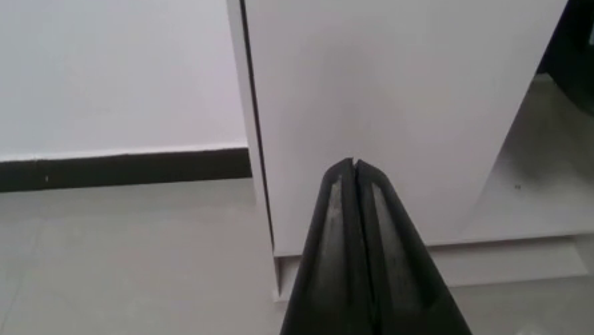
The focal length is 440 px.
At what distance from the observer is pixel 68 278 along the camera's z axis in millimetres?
724

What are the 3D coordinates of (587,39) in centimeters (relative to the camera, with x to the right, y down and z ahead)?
(30.0, -13.2, 43.8)

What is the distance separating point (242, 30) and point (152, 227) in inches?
20.70

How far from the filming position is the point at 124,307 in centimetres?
69.0

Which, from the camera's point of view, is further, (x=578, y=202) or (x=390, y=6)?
(x=578, y=202)

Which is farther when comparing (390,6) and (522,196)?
(522,196)

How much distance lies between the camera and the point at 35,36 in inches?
25.54

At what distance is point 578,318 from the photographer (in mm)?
682

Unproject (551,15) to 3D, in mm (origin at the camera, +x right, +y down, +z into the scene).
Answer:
(211, -126, 354)

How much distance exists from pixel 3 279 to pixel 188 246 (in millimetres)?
303

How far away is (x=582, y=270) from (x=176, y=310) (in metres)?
0.694

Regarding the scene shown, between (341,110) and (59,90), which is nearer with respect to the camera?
(341,110)

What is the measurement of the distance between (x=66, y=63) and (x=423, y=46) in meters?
0.551

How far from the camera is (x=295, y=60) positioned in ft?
1.219

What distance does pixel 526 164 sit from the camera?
2.223 feet

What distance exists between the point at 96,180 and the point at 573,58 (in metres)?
0.767

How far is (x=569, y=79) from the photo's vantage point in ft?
1.373

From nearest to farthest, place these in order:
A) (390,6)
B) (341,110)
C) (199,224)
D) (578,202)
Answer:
(390,6) → (341,110) → (578,202) → (199,224)

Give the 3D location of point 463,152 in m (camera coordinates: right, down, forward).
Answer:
(0.181, -0.016, 0.463)

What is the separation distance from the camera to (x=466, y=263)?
726mm

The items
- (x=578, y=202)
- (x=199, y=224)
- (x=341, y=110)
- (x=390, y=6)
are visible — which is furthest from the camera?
(x=199, y=224)

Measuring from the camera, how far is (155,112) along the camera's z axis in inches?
29.31

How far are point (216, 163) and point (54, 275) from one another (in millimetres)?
328
